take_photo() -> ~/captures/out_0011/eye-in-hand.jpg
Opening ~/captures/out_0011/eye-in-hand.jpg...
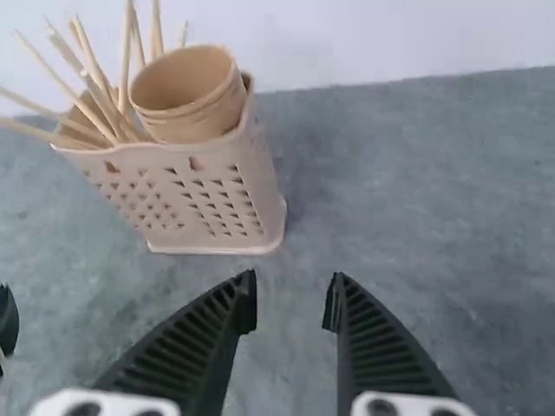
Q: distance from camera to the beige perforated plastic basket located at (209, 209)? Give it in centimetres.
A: 33.0 cm
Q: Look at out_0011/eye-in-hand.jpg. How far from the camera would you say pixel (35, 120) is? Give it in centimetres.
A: 58.2 cm
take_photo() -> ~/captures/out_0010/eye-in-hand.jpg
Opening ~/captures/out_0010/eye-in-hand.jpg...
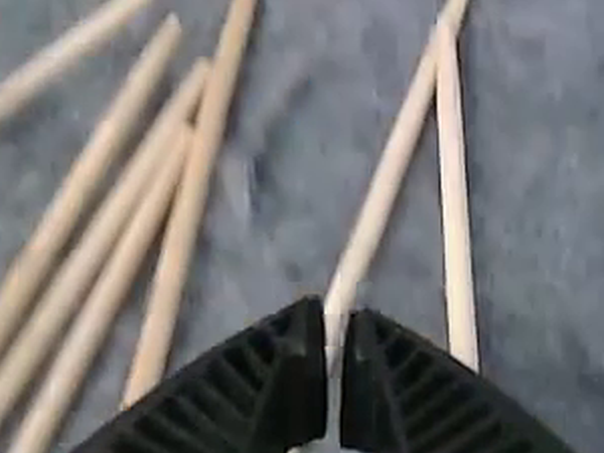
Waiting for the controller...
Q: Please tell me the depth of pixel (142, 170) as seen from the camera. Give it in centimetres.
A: 22.4 cm
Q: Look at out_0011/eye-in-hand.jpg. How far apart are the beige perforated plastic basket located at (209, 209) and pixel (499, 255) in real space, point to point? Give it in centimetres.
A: 24.8 cm
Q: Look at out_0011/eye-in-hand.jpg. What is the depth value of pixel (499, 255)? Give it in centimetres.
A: 33.2 cm
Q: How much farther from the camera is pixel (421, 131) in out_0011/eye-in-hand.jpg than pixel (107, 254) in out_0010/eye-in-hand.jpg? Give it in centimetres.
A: 19.9 cm
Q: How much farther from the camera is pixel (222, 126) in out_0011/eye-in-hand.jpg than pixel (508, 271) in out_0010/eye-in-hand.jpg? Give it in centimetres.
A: 6.4 cm
